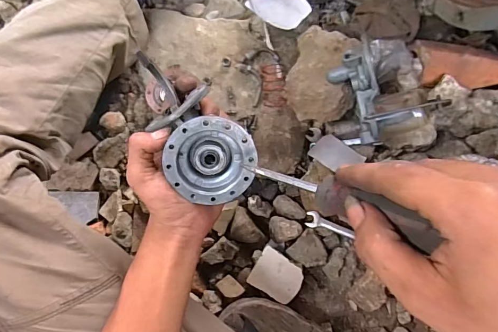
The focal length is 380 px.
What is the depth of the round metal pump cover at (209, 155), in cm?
33.5
